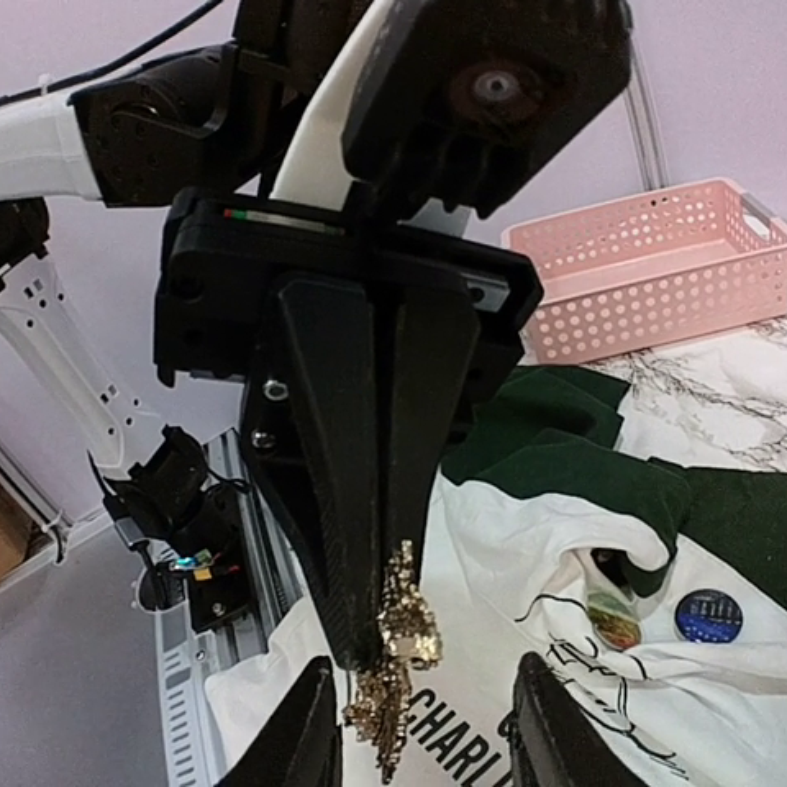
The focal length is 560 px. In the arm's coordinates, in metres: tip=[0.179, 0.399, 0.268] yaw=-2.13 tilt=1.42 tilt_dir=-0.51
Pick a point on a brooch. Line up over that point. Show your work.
Brooch: pixel (402, 655)
Going straight down, the gripper lands at: (423, 679)
Offset right in the image ≈ 0.003 m
Offset up in the image ≈ -0.003 m
Image right, in the arm's axes = (cos(yaw), sin(yaw)) = (cos(-2.13), sin(-2.13)) = (-0.531, -0.848)
Image up, in the arm's axes = (-sin(yaw), cos(yaw)) = (0.848, -0.531)
Move = offset right * image right + offset up * image up = 0.003 * (-0.531, -0.848) + (-0.003) * (0.848, -0.531) = (-0.004, -0.001) m
Goal = tip + move = (0.179, 0.399) + (-0.004, -0.001) = (0.175, 0.398) m
Distance to move = sqrt((-0.004)^2 + (-0.001)^2) = 0.004 m
Lined up to begin with (within 0.02 m)? 0.004 < 0.02, so yes
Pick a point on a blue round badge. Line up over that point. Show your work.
Blue round badge: pixel (709, 615)
Going straight down, the gripper lands at: (423, 679)
Offset right in the image ≈ 0.098 m
Offset up in the image ≈ 0.115 m
Image right, in the arm's axes = (cos(yaw), sin(yaw)) = (cos(-2.13), sin(-2.13)) = (-0.531, -0.848)
Image up, in the arm's axes = (-sin(yaw), cos(yaw)) = (0.848, -0.531)
Move = offset right * image right + offset up * image up = 0.098 * (-0.531, -0.848) + 0.115 * (0.848, -0.531) = (0.045, -0.144) m
Goal = tip + move = (0.179, 0.399) + (0.045, -0.144) = (0.224, 0.255) m
Distance to move = sqrt(0.045^2 + (-0.144)^2) = 0.151 m
Lined up to begin with (within 0.02 m)? 0.151 >= 0.02, so no
